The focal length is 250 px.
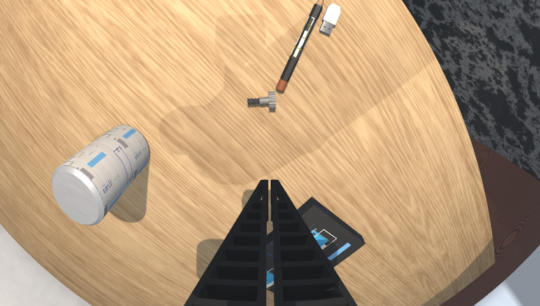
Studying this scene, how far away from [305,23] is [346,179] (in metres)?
0.199

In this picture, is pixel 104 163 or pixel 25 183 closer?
pixel 104 163

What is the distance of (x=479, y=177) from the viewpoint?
331mm

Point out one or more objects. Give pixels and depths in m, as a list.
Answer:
- plug (330, 18): 0.232 m
- pencil (300, 45): 0.242 m
- can (99, 174): 0.189 m
- bolt (264, 100): 0.261 m

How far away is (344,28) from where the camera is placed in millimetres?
243

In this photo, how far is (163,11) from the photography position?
0.228 meters

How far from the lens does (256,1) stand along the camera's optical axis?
0.230m

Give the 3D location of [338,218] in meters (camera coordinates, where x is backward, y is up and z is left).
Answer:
(-0.337, -0.093, -0.096)

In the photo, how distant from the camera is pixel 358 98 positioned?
0.276 m

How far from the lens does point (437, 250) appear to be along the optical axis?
15.60 inches

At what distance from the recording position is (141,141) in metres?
0.274

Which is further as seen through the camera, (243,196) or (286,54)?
(243,196)

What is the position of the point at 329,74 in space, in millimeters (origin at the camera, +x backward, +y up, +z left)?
(-264, 86, -66)

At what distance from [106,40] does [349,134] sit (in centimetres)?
31.6

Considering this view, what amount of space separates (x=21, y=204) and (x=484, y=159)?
7.819 feet

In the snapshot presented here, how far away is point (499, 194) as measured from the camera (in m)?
1.567

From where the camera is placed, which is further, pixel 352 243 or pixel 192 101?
pixel 352 243

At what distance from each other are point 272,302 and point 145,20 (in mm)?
499
